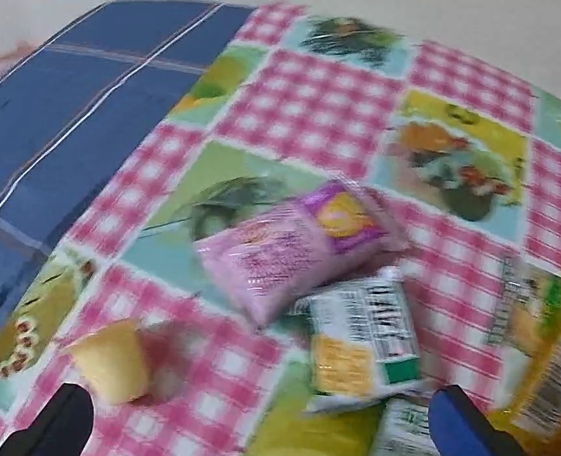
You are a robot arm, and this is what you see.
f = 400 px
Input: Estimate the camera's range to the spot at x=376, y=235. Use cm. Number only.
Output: 21.5
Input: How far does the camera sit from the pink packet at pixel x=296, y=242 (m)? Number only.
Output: 0.207
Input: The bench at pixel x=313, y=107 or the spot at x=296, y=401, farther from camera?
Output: bench at pixel x=313, y=107
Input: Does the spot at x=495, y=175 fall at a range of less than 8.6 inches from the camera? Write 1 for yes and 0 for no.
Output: 0
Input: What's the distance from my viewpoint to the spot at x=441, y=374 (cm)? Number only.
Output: 19.8
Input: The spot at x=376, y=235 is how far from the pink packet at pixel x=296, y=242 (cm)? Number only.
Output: 4.6
